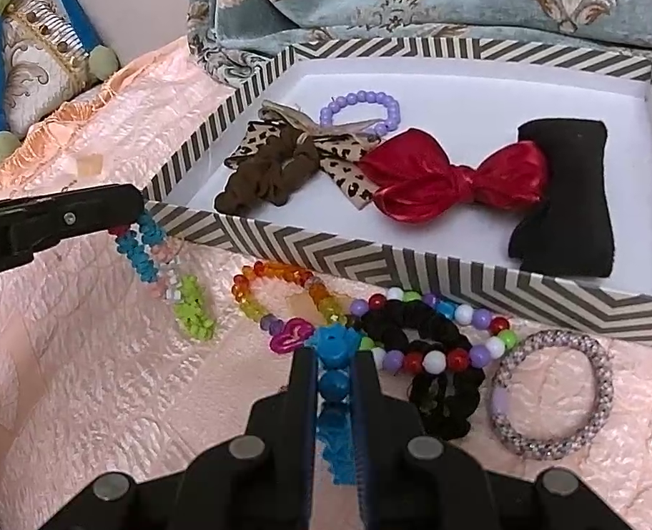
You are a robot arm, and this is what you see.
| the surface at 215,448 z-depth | 7.7 centimetres. |
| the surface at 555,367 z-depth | 16.7 centimetres. |
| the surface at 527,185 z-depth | 20.8 centimetres. |
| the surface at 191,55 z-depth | 52.3 centimetres. |
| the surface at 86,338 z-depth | 24.5 centimetres. |
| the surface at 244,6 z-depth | 45.7 centimetres. |
